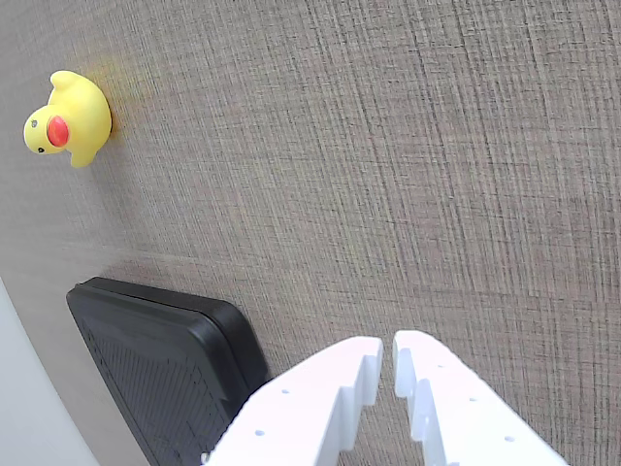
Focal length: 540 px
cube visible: no
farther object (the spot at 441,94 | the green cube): no green cube visible
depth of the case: 0.191 m
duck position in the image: 66,119
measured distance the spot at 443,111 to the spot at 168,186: 0.110 m
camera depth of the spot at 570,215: 0.101 m
